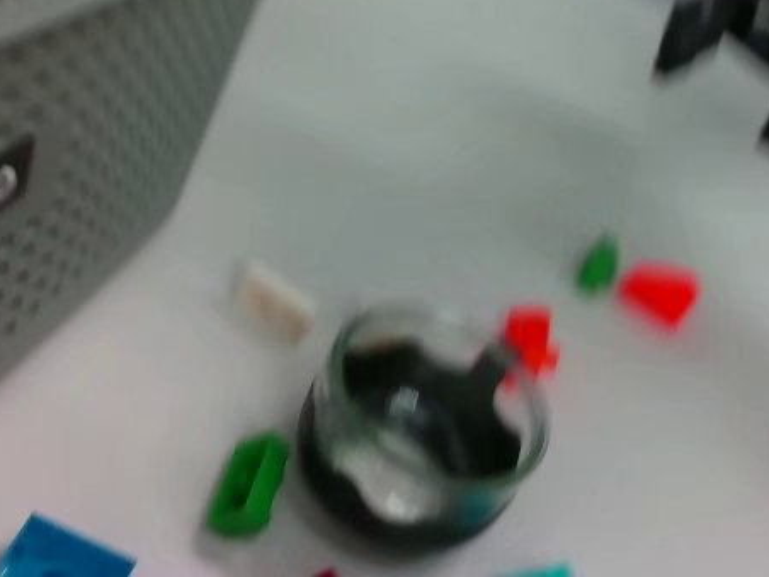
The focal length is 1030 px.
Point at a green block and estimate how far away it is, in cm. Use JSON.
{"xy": [250, 484], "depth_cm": 31.9}
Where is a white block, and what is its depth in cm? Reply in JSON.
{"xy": [274, 298], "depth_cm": 38.7}
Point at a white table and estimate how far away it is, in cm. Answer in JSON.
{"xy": [443, 135], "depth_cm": 54.3}
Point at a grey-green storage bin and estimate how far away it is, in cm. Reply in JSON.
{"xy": [65, 82], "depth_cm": 24.8}
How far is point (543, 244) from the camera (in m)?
0.499
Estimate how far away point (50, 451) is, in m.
0.315
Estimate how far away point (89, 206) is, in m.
0.304
